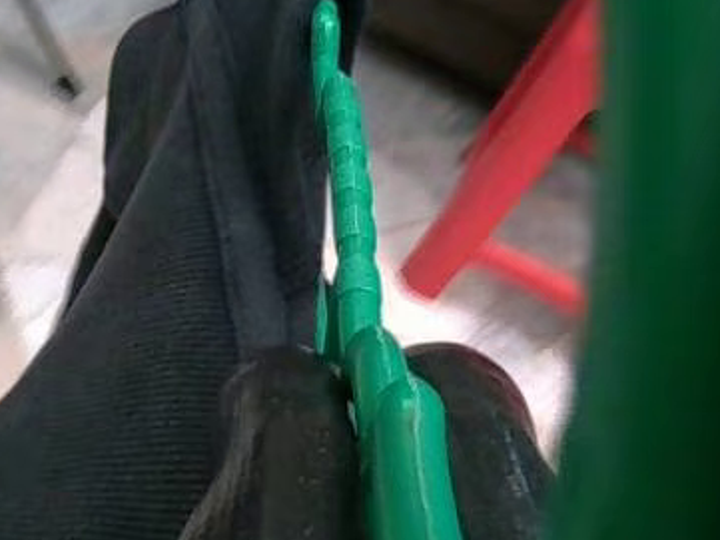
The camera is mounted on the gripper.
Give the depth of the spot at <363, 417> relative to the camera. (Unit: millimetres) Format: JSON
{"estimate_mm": 73}

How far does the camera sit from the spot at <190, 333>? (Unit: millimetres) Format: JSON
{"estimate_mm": 118}

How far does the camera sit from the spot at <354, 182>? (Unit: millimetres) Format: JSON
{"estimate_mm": 116}

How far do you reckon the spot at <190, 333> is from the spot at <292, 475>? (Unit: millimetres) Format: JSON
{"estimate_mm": 61}

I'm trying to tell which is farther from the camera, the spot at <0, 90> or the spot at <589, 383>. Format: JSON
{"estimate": "spot at <0, 90>"}

